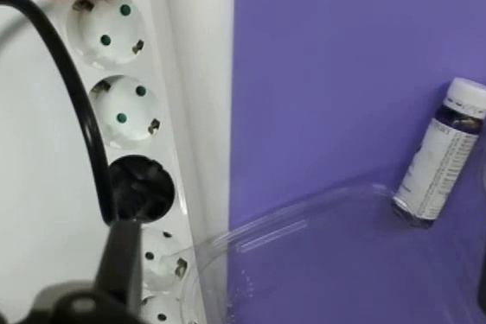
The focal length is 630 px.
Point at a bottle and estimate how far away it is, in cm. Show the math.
Location: (452, 135)
Endpoints: (409, 219), (477, 83)
Apparent span = √((477 − 409)² + (219 − 83)²) = 152 px
Real span ≈ 7.7 cm
Distance = focal length × real span ÷ apparent span = 630 × 7.7 ÷ 152 = 31.9 cm
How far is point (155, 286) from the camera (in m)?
0.363
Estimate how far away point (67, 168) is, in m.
0.383
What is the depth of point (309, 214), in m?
0.369
